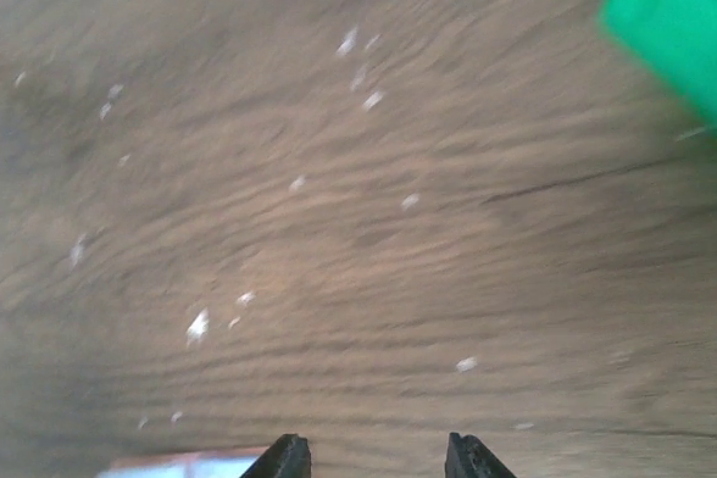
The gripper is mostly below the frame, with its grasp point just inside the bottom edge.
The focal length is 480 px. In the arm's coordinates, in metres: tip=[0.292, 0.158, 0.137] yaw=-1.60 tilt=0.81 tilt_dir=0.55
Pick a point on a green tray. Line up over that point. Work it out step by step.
Green tray: at (702, 45)
Spot straight below the gripper: (521, 428)
Gap right in the picture ≈ 0.073 m
Gap up in the picture ≈ 0.123 m
Picture right, in the arm's axes = (cos(yaw), sin(yaw)) = (cos(-1.60), sin(-1.60)) = (-0.029, -1.000)
Picture up, in the arm's axes = (-sin(yaw), cos(yaw)) = (1.000, -0.029)
Move = gap right · picture right + gap up · picture up = 0.073 · (-0.029, -1.000) + 0.123 · (1.000, -0.029) = (0.121, -0.077) m
New position = tip + move = (0.292, 0.158) + (0.121, -0.077) = (0.413, 0.081) m
Distance to move = √(0.121² + (-0.077)²) = 0.143 m
Lined up already (within 0.02 m)? 0.143 ≥ 0.02, so no
